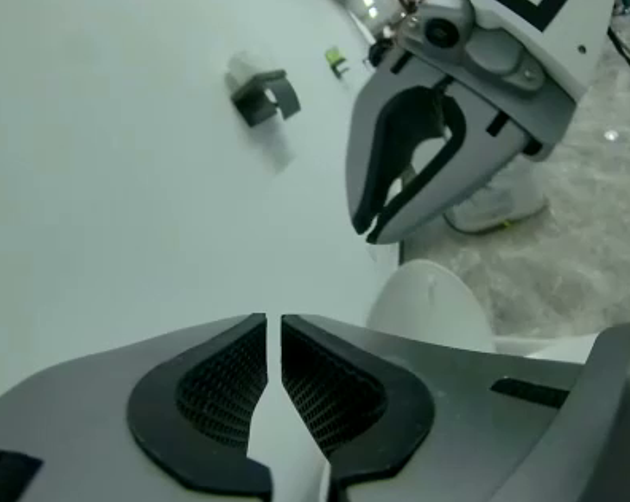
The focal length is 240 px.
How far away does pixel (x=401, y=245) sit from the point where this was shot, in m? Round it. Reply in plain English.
In this image, the depth of pixel (x=401, y=245) is roughly 1.46 m.
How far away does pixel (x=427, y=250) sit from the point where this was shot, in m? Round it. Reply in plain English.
In this image, the depth of pixel (x=427, y=250) is roughly 1.36 m.
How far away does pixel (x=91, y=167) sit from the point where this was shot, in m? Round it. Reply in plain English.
In this image, the depth of pixel (x=91, y=167) is roughly 0.24 m.
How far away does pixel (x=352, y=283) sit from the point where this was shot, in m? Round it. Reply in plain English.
In this image, the depth of pixel (x=352, y=283) is roughly 0.85 m.
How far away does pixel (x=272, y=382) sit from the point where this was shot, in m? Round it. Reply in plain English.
In this image, the depth of pixel (x=272, y=382) is roughly 0.49 m.
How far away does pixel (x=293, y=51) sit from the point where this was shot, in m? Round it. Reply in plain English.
In this image, the depth of pixel (x=293, y=51) is roughly 0.90 m.
